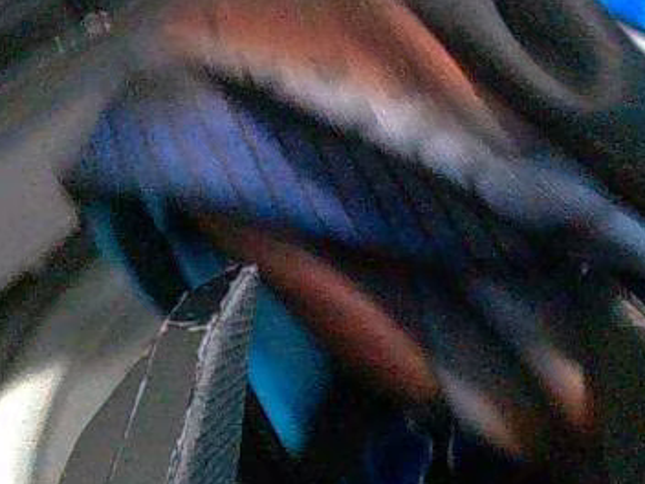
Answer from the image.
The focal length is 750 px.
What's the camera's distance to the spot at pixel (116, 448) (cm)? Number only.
7.6
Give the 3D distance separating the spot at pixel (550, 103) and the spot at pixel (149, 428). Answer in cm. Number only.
6.3
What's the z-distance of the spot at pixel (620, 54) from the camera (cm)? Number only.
10.0
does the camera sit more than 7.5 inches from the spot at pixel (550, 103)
no
